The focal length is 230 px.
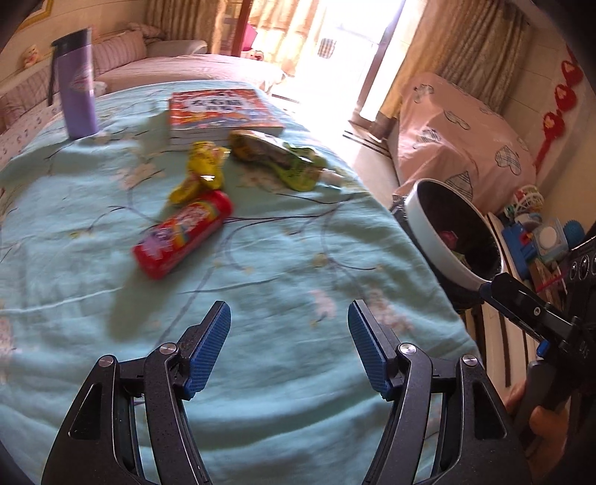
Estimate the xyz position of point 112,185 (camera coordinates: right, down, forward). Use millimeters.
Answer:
(-196, -67, 198)

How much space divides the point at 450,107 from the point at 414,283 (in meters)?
1.57

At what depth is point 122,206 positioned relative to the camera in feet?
0.61

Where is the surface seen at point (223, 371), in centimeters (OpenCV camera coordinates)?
(-4.0, 8.1, 12.8)

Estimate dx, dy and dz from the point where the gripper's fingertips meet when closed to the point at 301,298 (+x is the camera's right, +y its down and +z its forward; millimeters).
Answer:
(12, 6, 44)

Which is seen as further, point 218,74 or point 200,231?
point 218,74

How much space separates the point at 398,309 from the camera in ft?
0.61

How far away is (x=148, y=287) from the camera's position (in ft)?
0.49

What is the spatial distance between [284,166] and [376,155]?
1639mm

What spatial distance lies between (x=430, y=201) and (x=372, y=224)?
0.21 metres

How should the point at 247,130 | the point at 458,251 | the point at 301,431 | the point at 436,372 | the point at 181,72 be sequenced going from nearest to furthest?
the point at 436,372 < the point at 301,431 < the point at 247,130 < the point at 458,251 < the point at 181,72

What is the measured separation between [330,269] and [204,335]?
0.438ft

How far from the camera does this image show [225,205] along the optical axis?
0.617ft

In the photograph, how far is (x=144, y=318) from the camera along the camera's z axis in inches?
5.26

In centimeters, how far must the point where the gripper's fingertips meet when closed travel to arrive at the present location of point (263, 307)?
3.8

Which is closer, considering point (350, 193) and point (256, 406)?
point (256, 406)

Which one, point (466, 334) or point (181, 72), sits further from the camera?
point (181, 72)

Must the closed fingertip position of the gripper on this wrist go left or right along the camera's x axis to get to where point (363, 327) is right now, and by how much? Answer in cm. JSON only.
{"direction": "right", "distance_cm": 3.4}

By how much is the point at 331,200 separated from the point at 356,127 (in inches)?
81.26

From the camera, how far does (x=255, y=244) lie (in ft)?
0.65

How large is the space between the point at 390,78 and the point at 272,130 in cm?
199.3

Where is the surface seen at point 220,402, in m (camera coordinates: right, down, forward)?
(-0.041, 0.097, 0.113)

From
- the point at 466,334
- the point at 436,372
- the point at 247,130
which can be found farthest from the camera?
the point at 247,130

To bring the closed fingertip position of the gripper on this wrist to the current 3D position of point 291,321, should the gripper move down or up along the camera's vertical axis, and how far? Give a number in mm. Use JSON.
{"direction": "down", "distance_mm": 21}

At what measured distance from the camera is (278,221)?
219 millimetres

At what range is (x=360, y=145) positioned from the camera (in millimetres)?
1652

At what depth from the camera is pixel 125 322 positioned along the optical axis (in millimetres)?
127
